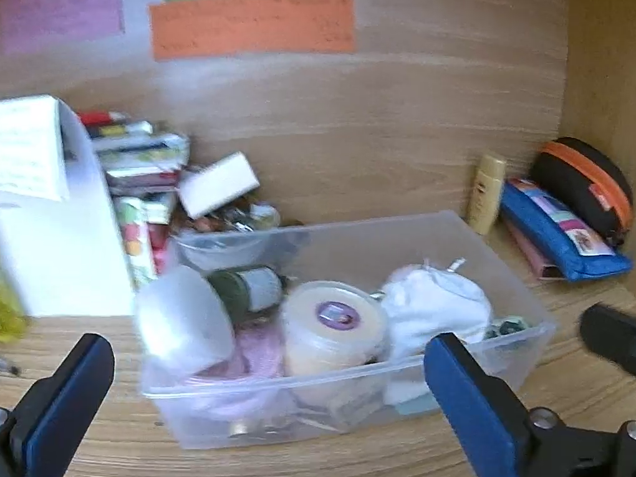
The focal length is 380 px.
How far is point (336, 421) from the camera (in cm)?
21.6
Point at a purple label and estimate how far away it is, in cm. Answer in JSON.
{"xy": [338, 313], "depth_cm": 23.6}
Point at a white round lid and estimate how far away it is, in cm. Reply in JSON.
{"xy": [183, 325], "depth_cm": 20.4}
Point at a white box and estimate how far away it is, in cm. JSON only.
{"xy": [217, 185], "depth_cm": 34.9}
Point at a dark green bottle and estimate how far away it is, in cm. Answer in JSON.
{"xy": [249, 288], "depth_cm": 25.1}
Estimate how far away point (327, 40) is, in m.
0.360
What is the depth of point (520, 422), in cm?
6.2
